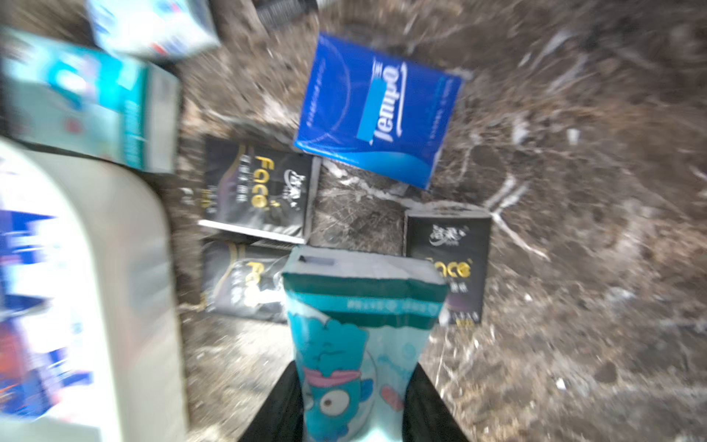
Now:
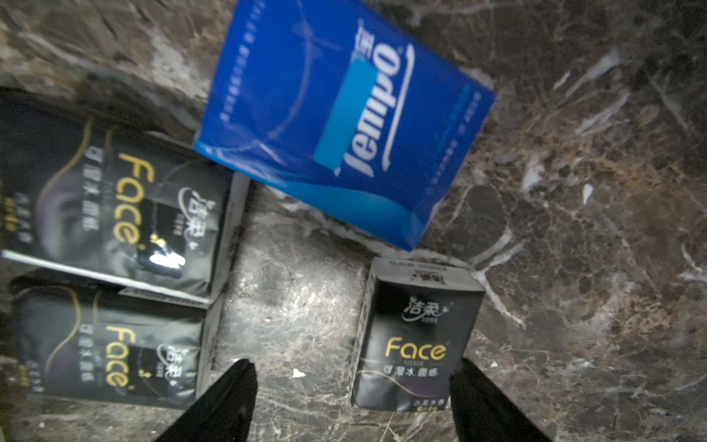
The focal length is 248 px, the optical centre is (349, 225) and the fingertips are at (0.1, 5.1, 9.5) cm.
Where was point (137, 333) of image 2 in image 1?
[264, 266]
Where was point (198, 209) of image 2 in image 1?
[295, 181]
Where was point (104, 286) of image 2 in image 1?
[247, 238]
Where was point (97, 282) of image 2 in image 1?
[243, 236]
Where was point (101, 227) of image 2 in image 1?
[246, 199]
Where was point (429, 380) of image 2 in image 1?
[461, 295]
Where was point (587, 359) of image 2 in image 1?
[626, 289]
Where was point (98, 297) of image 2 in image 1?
[243, 245]
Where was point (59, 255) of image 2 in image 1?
[226, 219]
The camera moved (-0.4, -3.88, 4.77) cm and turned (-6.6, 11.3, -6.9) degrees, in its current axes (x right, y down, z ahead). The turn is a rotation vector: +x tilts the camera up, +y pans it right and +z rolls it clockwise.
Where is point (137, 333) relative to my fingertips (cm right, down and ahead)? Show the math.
In image 1: (264, 266)
Lens distortion: small
Corrected for the turn = (264, 266) rotated by (6.6, -11.3, 6.9) degrees = (203, 225)
Shift in y = 225 - 333 = -108 px
Pixels from centre = 225 - 225 = 0 px
Depth = (focal length * move down - pixels from centre * move ahead) / shift = (248 * (-3.88) - 0 * 4.77) / (-108) = (-962.24 - 0) / (-108) = -962.24 / (-108) = 8.9 cm
Right of the camera ≈ -7.6 cm
Down from the camera ≈ 3.6 cm
Offset = (right, down, depth) - fingertips = (-7.6, 3.6, 8.9) - (0.1, 5.1, 9.5) = (-7.7, -1.5, -0.6) cm
Between the fingers? no
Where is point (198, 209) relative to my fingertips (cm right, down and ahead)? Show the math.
In image 1: (295, 181)
Lens distortion: small
Corrected for the turn = (295, 181) rotated by (6.6, -11.3, 6.9) degrees = (246, 137)
Shift in y = 137 - 209 = -72 px
Pixels from centre = 137 - 225 = -88 px
Depth = (focal length * move down - pixels from centre * move ahead) / shift = (248 * (-3.88) - (-88) * 4.77) / (-72) = (-962.24 - (-419.76)) / (-72) = -542.48 / (-72) = 7.5 cm
Right of the camera = (x - centre x) * depth / focal length = (198 - 349) * 7.5 / 248 = -4.6 cm
Down from the camera = (y - centre y) * depth / focal length = (209 - 225) * 7.5 / 248 = -0.5 cm
Offset = (right, down, depth) - fingertips = (-4.6, -0.5, 7.5) - (0.1, 5.1, 9.5) = (-4.7, -5.6, -2.0) cm
Between the fingers? no
